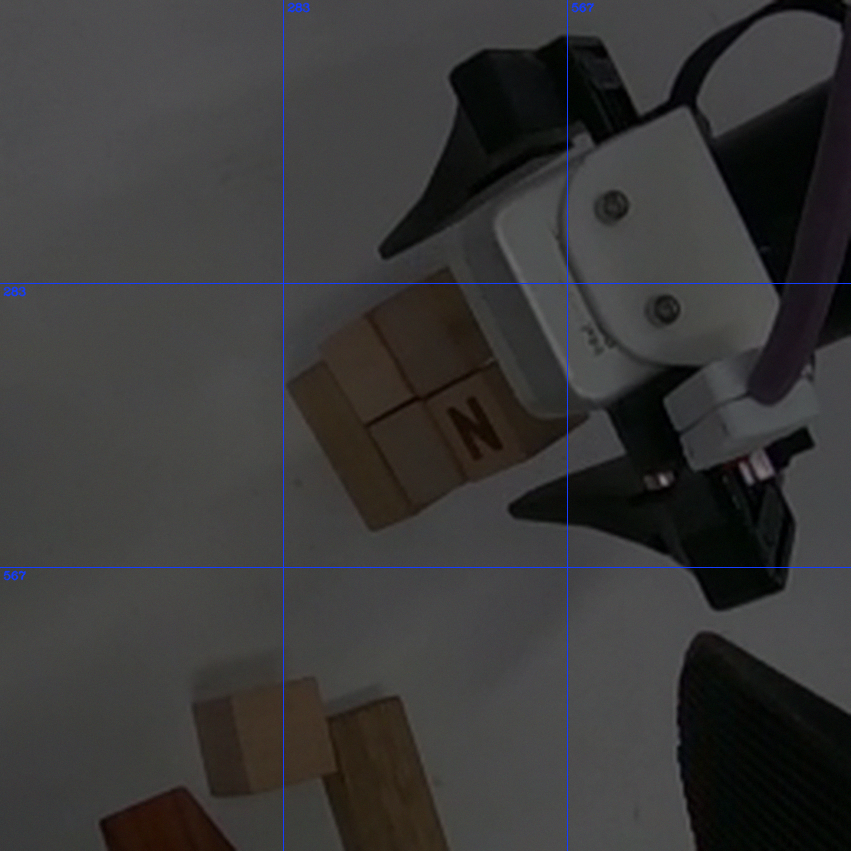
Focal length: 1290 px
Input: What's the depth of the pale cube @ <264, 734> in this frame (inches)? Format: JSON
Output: {"answer_in": 14.9}
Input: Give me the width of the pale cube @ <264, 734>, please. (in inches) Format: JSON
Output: {"answer_in": 1.6}
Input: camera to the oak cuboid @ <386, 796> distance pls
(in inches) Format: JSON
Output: {"answer_in": 16.2}
